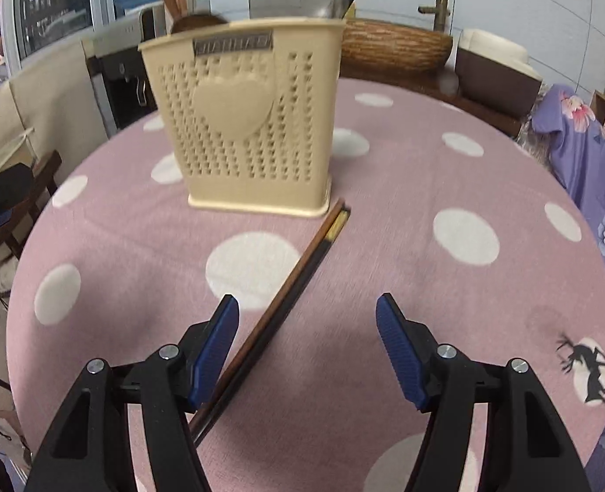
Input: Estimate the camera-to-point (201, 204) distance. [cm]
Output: 23.6 centimetres
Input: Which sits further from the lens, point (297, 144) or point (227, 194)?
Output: point (227, 194)
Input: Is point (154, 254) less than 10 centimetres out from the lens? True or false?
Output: false
